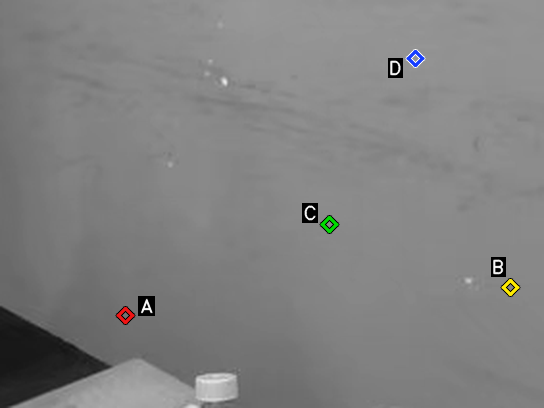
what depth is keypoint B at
70.0 cm
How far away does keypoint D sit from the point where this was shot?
72.2 cm
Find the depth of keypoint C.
82.1 cm
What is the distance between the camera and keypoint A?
108.3 cm
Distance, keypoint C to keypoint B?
20.9 cm
